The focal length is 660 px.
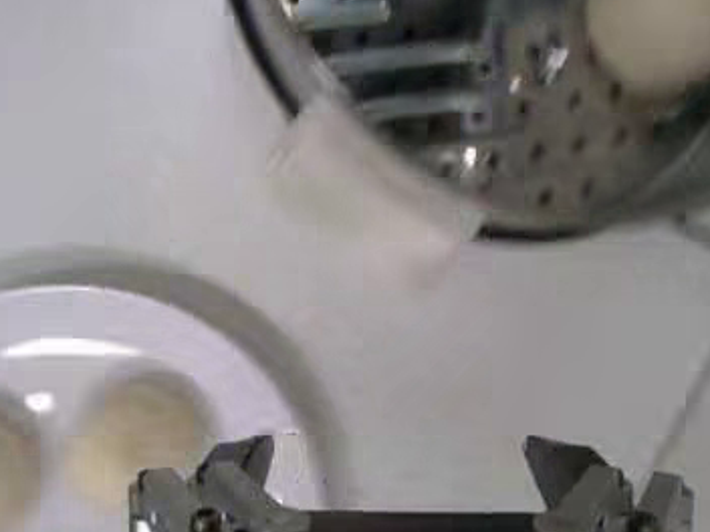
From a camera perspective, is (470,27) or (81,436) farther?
(81,436)

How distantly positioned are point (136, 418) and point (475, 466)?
0.231m

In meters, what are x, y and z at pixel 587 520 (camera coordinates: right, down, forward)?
(0.054, 0.060, 0.150)

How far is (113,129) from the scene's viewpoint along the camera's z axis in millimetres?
426

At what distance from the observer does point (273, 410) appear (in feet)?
1.384

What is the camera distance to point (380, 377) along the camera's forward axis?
44.8 centimetres

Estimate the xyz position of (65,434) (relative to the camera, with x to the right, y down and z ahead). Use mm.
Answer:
(-177, 103, 403)

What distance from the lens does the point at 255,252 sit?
43.7 cm

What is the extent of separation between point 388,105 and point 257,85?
0.147 metres

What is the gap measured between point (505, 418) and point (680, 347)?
15.3 centimetres

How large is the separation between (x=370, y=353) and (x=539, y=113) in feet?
0.634

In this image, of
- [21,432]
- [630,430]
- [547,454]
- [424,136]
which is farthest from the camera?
[630,430]

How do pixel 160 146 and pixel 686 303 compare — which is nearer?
pixel 160 146

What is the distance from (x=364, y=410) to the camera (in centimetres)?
44.5

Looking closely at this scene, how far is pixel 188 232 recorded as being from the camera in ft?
1.411

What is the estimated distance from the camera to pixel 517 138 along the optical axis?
342 millimetres

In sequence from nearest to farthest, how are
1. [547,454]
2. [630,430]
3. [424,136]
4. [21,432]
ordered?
1. [547,454]
2. [424,136]
3. [21,432]
4. [630,430]

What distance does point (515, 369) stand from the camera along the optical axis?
468mm

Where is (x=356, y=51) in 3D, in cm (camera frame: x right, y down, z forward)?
(0.1, -10.4, 32.7)

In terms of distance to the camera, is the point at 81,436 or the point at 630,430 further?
the point at 630,430

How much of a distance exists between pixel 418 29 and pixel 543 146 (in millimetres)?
87

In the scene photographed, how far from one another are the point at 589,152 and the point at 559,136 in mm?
19

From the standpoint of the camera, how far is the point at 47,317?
396mm
